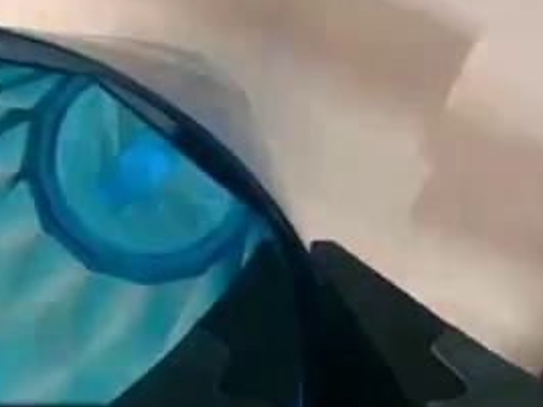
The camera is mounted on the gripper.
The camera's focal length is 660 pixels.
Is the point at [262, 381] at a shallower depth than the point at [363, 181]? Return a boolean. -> True
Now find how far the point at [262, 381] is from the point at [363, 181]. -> About 0.156 metres.
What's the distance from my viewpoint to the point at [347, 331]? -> I'd say 0.079 metres.
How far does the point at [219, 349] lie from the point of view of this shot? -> Roughly 0.068 metres.
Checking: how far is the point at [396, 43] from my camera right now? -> The camera is 0.200 metres from the point at [396, 43].
